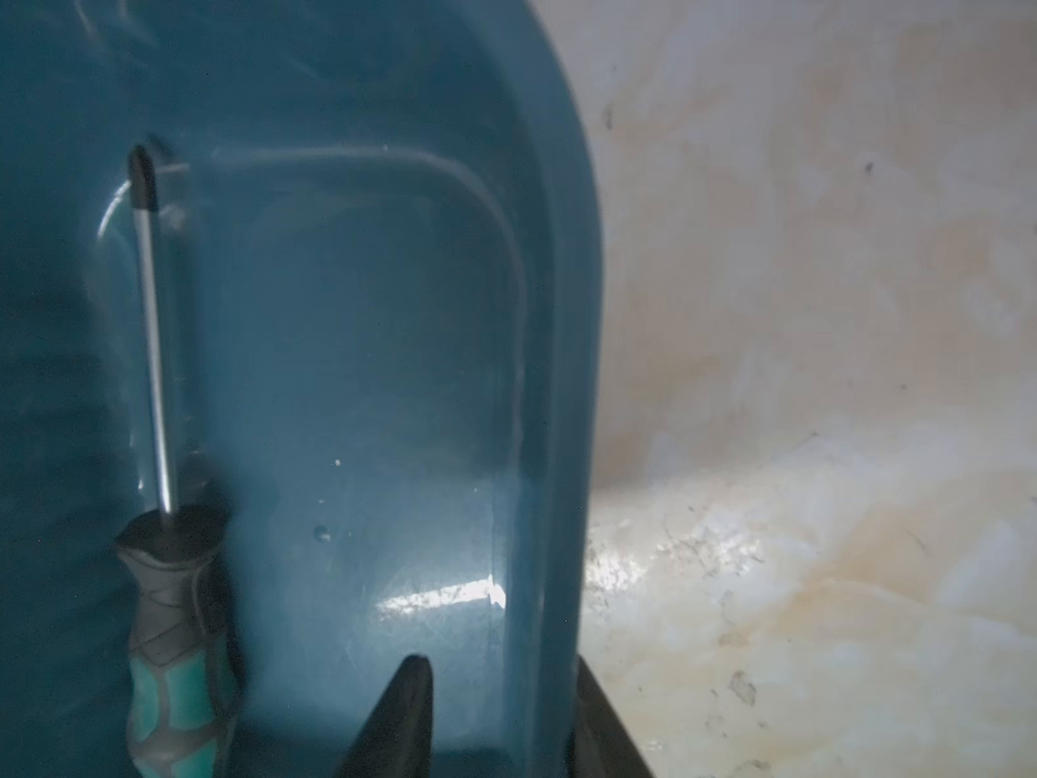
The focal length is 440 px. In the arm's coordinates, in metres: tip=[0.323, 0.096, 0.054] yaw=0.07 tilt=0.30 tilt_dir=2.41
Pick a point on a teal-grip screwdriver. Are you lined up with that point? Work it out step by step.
Teal-grip screwdriver: at (184, 708)
Where the gripper would land: (524, 552)
Gap right in the image ≈ -0.108 m
Gap up in the image ≈ -0.054 m
Image right, in the arm's axes = (cos(yaw), sin(yaw)) = (cos(0.07), sin(0.07)) = (0.998, 0.070)
Image up, in the arm's axes = (-sin(yaw), cos(yaw)) = (-0.070, 0.998)
Move = gap right · image right + gap up · image up = -0.108 · (0.998, 0.070) + (-0.054) · (-0.070, 0.998) = (-0.104, -0.061) m
New position = tip + move = (0.323, 0.096) + (-0.104, -0.061) = (0.219, 0.035) m
Length of the move = √((-0.104)² + (-0.061)²) = 0.121 m
Lined up (within 0.02 m)? 0.121 ≥ 0.02, so no
